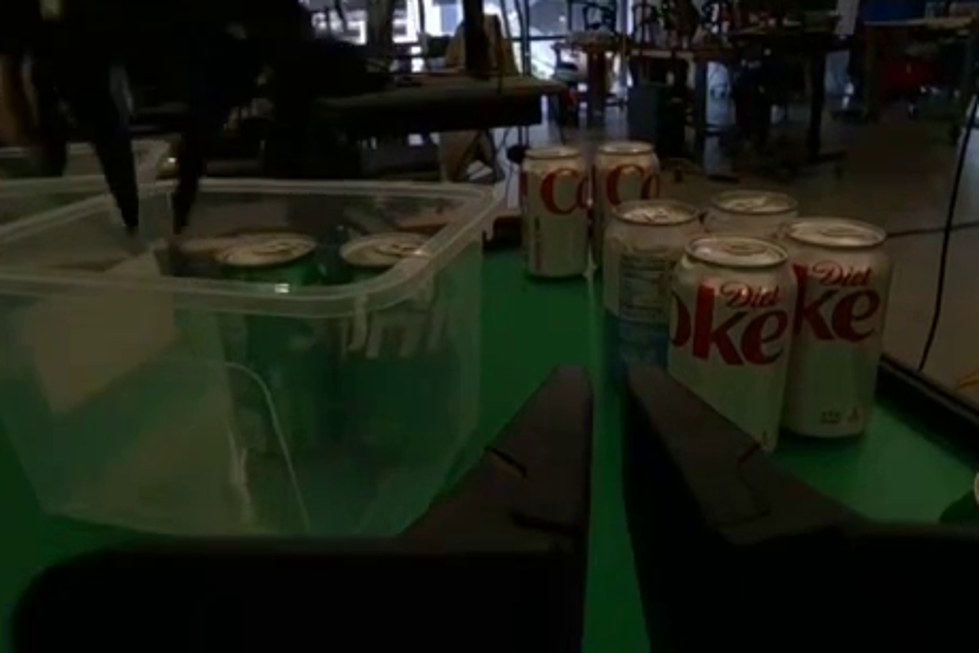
To measure how far the red-and-white soda can at column 843, row 272 is from the gripper, holding the tape's zero end at the red-and-white soda can at column 843, row 272, which way would the tape run as seen from the camera, left or right?
left
Looking at this photo directly, which side of the picture is the red-and-white soda can at column 843, row 272 on, right or left?
right
Does dragging the white can at column 753, row 214 leftward take it away from the middle of the image?
no
